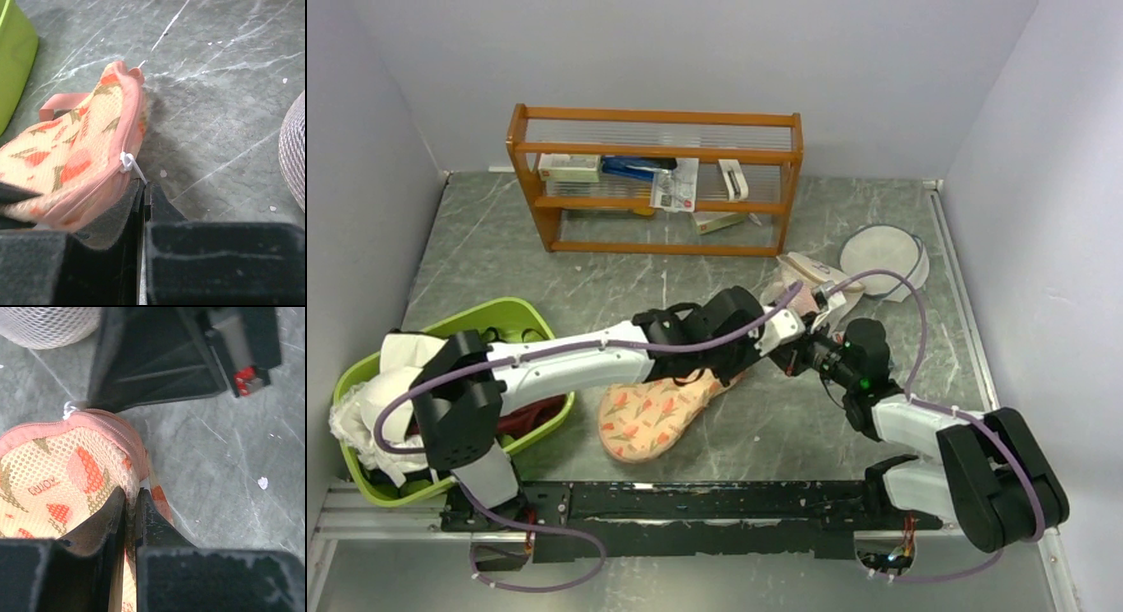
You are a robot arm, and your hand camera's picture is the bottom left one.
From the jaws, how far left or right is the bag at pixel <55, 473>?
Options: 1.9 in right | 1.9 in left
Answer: 1.9 in left
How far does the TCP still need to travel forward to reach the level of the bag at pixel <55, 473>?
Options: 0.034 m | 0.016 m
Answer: 0.016 m
